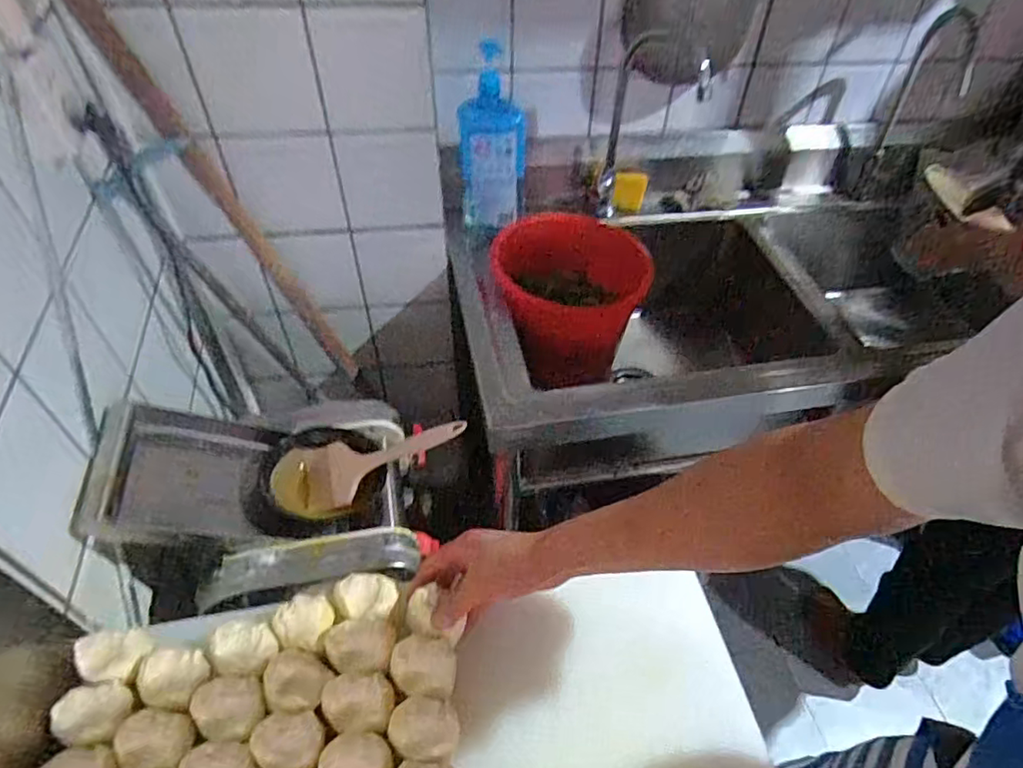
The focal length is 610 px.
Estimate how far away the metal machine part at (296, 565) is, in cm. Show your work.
Edges: (200, 589), (426, 549)
Real span ≈ 25.1 cm
Span in pixels = sqrt((426 - 200)^2 + (589 - 549)^2) = 230 px
Distance from the camera = focal length * real span / span in pixels = 610 * 25.1 / 230 = 66.6 cm
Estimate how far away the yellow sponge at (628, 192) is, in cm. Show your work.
Edges: (630, 170), (630, 214)
Real span ≈ 8.5 cm
Span in pixels = 214 - 170 = 44 px
Distance from the camera = focal length * real span / span in pixels = 610 * 8.5 / 44 = 117.8 cm
